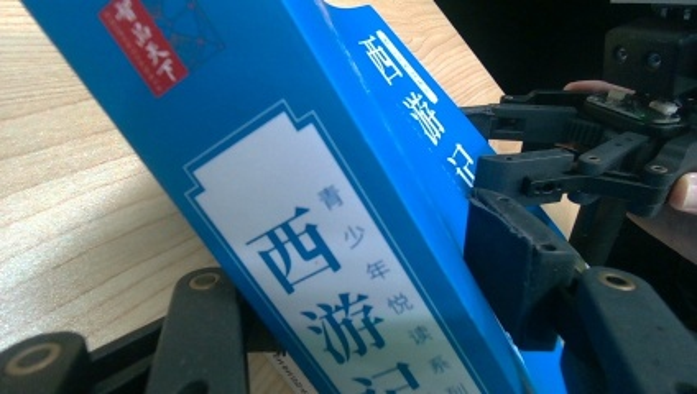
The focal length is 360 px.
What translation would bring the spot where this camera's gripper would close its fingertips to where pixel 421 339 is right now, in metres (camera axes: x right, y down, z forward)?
(0.003, 0.018, -0.051)

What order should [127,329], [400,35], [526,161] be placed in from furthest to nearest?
1. [400,35]
2. [526,161]
3. [127,329]

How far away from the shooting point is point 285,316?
64mm

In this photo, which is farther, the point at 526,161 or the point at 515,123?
the point at 515,123

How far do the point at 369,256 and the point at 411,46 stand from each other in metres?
0.302

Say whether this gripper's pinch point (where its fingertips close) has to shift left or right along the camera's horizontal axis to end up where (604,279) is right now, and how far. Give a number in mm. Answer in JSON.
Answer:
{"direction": "right", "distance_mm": 37}

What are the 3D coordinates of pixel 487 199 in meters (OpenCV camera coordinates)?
(0.034, 0.001, 0.088)

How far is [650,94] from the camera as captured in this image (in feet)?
0.601

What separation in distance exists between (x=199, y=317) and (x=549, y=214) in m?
0.351

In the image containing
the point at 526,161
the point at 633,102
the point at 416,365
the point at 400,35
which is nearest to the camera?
the point at 416,365

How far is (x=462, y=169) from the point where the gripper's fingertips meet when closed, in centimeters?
6.8

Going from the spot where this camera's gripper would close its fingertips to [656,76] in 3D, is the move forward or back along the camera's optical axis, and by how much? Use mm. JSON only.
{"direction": "forward", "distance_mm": 62}

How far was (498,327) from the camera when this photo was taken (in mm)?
77

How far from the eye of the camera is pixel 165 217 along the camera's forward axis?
0.401 feet

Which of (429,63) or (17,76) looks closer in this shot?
(17,76)

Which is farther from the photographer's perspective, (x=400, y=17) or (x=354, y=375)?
(x=400, y=17)

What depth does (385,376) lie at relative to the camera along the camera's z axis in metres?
0.067

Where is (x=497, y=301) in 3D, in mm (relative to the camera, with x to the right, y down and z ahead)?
(33, 23, 79)

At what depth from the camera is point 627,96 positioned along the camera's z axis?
19.2cm

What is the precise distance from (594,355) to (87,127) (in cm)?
15.3

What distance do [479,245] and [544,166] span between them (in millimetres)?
89

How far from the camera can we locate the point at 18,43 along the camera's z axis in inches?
4.67

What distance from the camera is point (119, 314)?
4.02 inches

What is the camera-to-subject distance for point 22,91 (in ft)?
0.370

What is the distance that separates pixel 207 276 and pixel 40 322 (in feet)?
0.184

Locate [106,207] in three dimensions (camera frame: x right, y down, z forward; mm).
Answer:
(-77, 3, 112)

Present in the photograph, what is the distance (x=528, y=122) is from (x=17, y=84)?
0.752 feet
